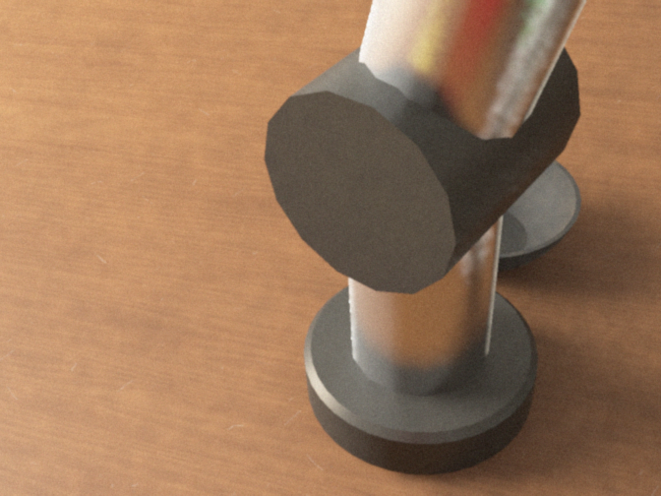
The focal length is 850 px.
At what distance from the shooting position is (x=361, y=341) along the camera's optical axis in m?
0.44

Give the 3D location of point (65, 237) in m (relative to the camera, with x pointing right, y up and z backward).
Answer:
(-0.191, 0.007, -0.606)

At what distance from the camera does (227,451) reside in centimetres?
46.3

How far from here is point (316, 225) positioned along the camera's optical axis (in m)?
0.38

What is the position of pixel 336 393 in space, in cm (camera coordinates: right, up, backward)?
(0.3, -7.6, -44.5)

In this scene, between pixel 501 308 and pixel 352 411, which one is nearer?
pixel 352 411

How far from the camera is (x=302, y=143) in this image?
0.35m

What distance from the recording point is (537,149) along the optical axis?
1.183 ft

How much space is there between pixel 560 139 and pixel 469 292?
80 millimetres

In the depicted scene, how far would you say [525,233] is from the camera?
22.70 inches

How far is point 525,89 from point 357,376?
0.636 ft

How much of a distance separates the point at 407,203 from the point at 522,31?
0.08 m

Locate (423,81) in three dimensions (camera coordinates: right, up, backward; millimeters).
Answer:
(34, 61, -312)

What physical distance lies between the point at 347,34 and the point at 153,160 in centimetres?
24.6

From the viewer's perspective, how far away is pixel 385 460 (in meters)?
0.44

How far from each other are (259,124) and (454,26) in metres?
0.42

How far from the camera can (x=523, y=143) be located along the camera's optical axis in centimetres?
35.0

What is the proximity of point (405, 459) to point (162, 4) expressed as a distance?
61.2 cm

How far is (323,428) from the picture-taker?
0.47 meters
